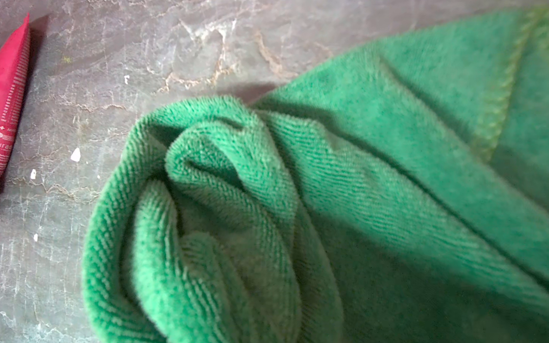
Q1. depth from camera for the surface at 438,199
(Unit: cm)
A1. ~8.6 cm

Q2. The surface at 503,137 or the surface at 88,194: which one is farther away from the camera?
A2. the surface at 88,194

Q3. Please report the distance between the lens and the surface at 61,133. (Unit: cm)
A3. ~16.1 cm

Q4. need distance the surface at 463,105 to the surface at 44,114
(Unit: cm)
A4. ~24.5 cm

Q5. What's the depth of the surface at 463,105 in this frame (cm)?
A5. ~9.1 cm

